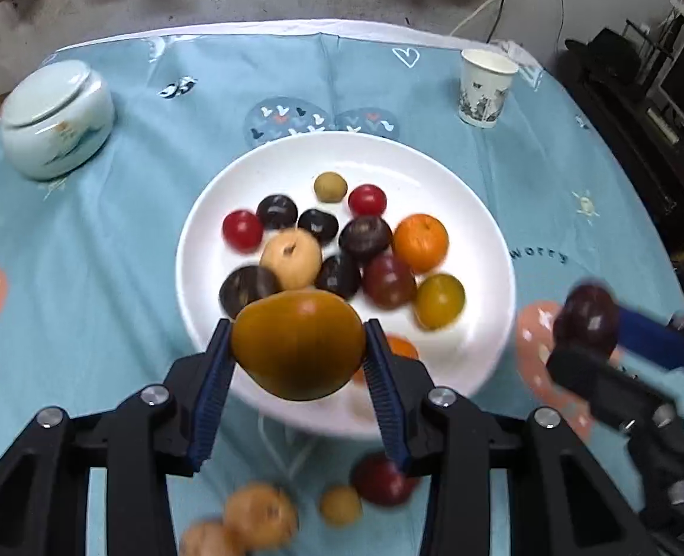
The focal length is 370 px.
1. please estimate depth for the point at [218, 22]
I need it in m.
0.784
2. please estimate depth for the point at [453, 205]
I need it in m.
0.309
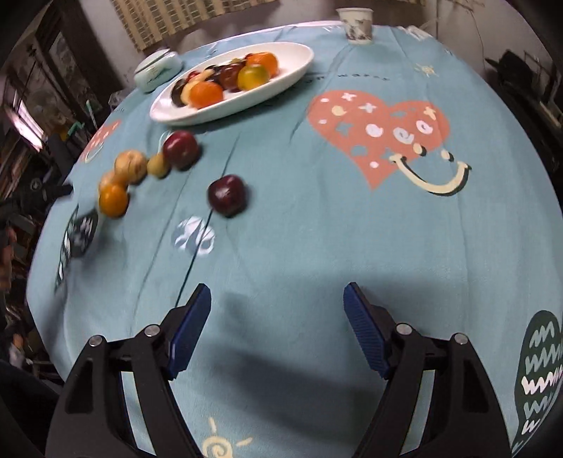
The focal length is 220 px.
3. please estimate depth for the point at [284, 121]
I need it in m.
0.201
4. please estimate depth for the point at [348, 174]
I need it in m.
0.160
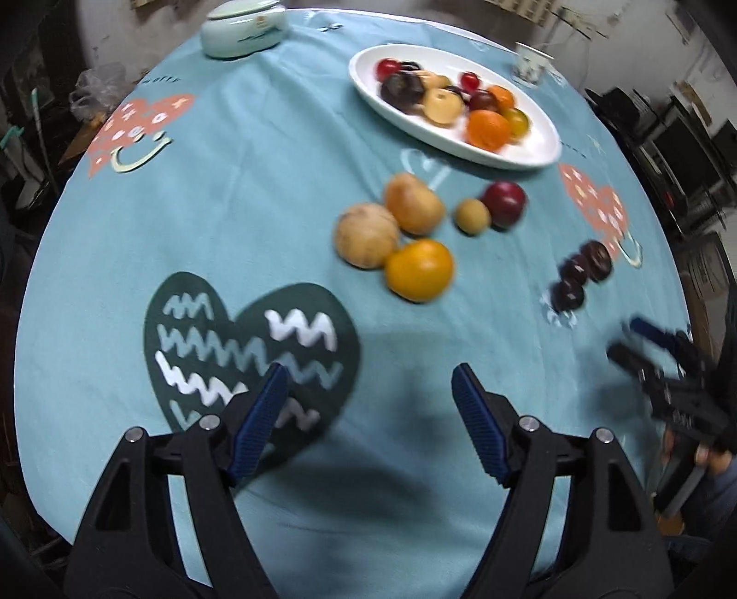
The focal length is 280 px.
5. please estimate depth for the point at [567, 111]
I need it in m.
0.356
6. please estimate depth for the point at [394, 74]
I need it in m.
0.216
